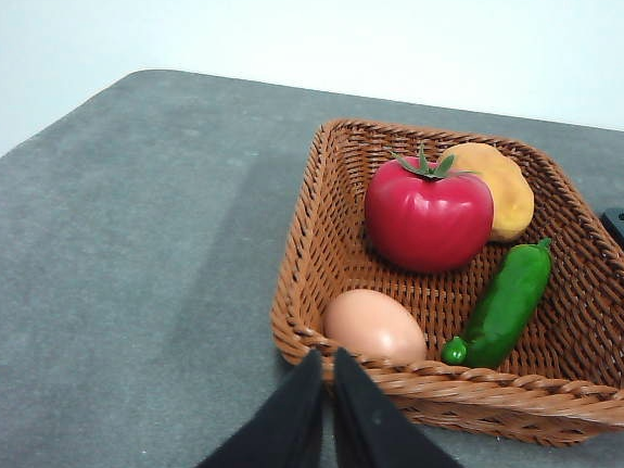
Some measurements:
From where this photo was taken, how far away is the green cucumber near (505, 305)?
Approximately 0.279 meters.
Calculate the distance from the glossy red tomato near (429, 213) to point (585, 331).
Approximately 0.111 meters.
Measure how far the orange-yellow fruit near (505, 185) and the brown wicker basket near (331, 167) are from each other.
Approximately 0.128 meters.
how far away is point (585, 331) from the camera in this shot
Approximately 0.276 meters.
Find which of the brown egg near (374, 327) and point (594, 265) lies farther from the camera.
Point (594, 265).
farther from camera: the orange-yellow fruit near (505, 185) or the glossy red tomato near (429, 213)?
The orange-yellow fruit.
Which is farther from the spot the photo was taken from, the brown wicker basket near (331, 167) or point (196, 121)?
Point (196, 121).
